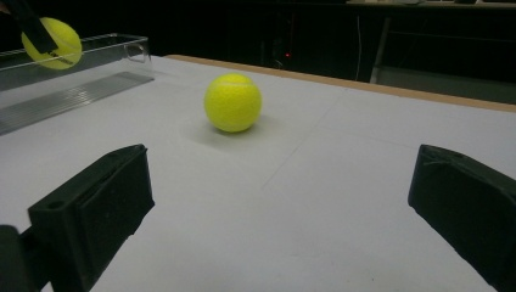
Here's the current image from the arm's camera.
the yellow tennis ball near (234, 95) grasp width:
6.1 cm
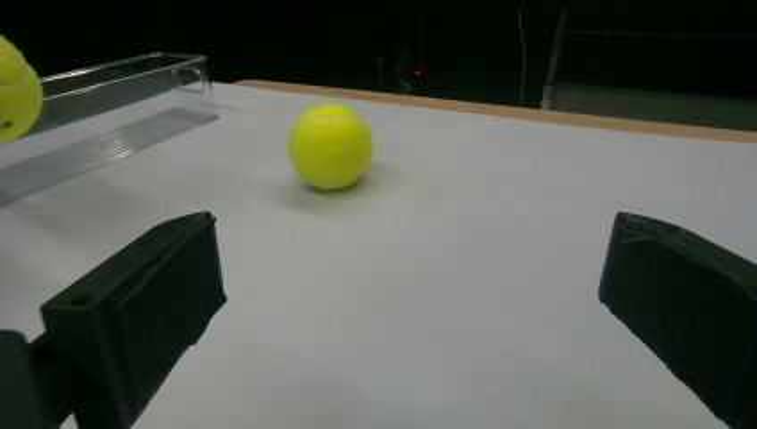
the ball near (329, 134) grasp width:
6.1 cm
